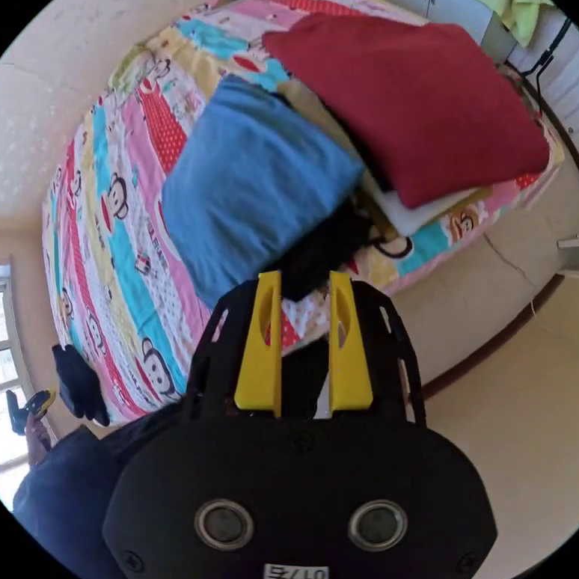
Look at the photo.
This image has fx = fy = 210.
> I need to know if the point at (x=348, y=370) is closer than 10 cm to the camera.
Yes.
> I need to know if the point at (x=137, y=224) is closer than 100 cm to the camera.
Yes.
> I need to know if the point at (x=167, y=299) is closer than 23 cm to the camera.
No.
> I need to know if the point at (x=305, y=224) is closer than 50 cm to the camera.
Yes.
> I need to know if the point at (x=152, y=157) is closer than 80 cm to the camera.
Yes.
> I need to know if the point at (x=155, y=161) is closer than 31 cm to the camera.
No.
